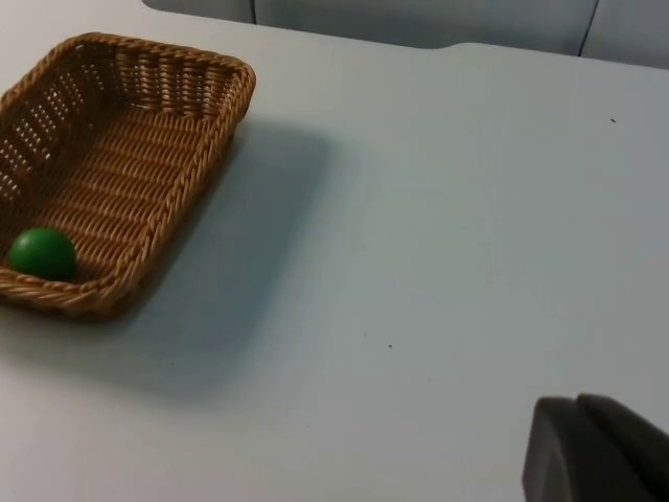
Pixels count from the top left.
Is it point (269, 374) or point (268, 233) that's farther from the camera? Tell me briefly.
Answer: Looks like point (268, 233).
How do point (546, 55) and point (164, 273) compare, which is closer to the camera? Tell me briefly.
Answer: Point (164, 273), I think.
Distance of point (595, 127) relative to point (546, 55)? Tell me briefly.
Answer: Looks like 129 millimetres.
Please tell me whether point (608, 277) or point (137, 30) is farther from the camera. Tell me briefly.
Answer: Point (137, 30).
